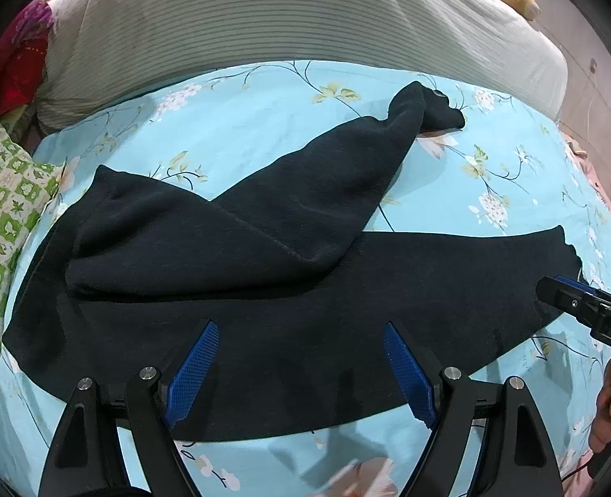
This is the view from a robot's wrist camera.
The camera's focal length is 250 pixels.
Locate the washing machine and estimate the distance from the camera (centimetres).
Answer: Washing machine not found.
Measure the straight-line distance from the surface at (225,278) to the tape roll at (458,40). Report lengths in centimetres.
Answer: No tape roll visible.
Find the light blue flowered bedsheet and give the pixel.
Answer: (233,118)
